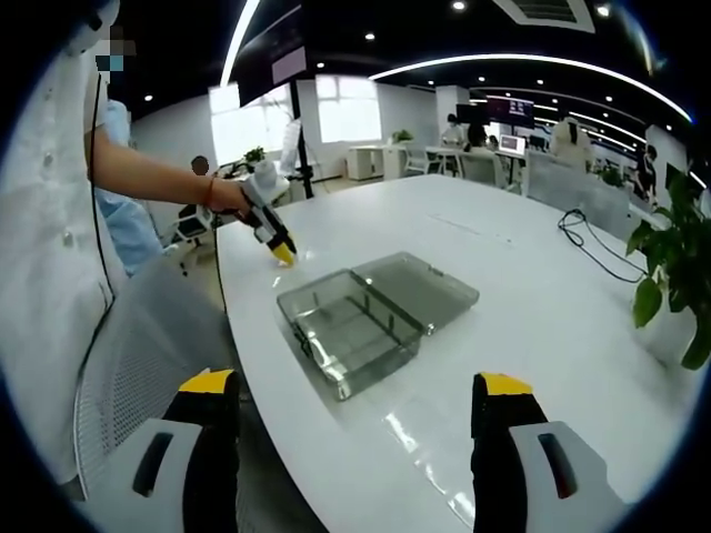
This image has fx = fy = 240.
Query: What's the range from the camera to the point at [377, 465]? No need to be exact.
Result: 6 inches
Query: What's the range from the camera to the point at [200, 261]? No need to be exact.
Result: 80 inches
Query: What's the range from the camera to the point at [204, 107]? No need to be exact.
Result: 122 inches
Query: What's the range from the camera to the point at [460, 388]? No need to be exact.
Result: 8 inches
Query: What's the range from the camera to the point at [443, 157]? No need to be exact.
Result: 127 inches
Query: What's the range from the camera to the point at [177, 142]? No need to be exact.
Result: 123 inches
